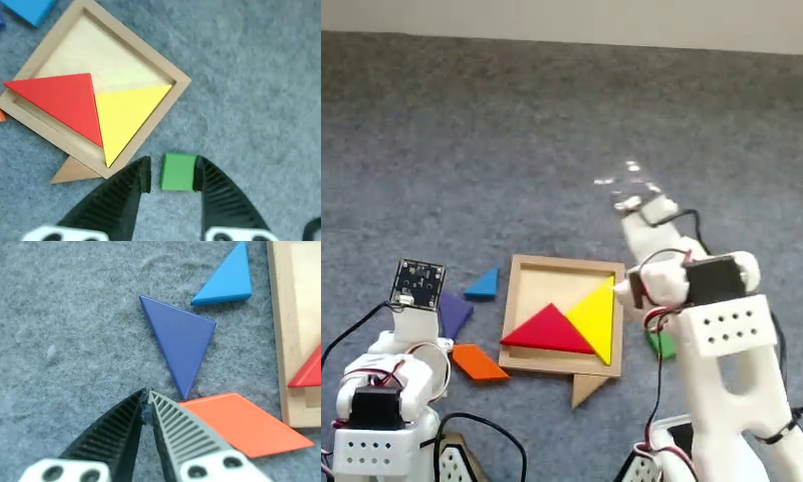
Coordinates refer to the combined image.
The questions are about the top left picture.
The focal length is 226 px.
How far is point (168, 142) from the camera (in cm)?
21.8
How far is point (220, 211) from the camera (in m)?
0.087
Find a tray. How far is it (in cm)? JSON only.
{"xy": [181, 80], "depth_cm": 20.4}
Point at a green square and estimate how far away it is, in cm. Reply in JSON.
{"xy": [178, 173], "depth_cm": 21.3}
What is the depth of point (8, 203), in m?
0.212
